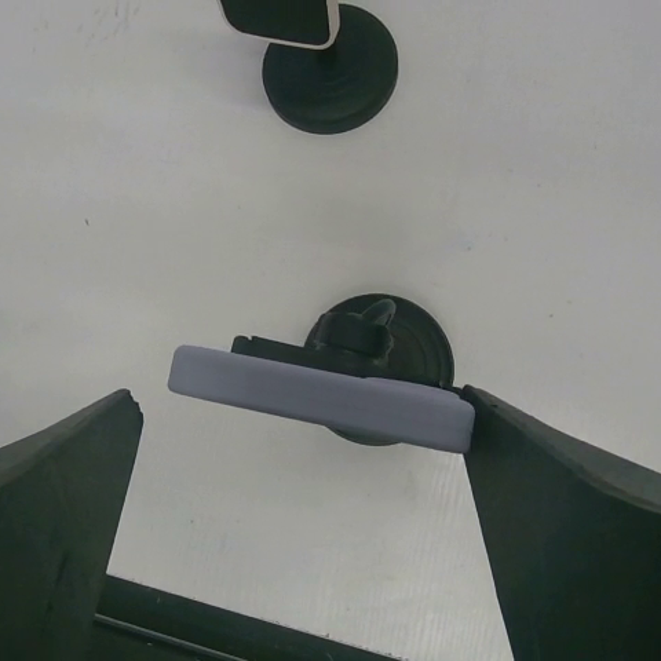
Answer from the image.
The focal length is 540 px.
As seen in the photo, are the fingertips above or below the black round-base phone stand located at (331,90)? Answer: below
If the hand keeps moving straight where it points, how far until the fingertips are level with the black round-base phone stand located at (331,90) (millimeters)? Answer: 347mm
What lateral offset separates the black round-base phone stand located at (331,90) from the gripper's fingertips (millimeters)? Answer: 23mm right
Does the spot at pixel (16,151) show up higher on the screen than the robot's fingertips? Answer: yes
